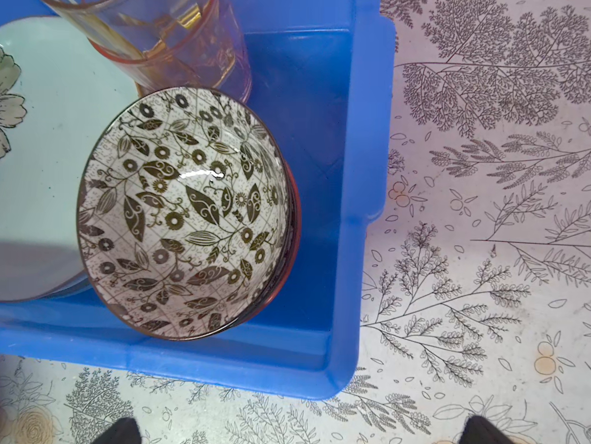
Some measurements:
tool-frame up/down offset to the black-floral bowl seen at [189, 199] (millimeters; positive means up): 17
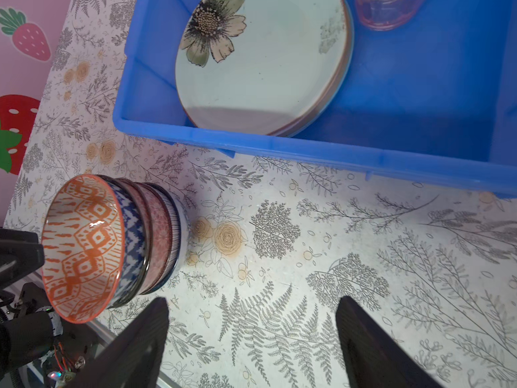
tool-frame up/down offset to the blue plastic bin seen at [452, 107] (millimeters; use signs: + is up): 53
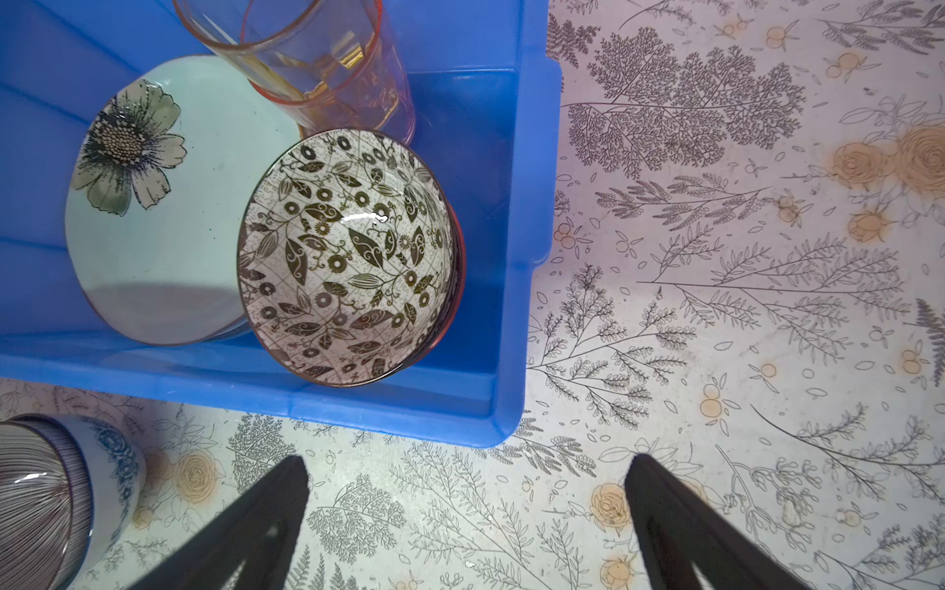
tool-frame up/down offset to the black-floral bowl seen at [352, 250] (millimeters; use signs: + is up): 11
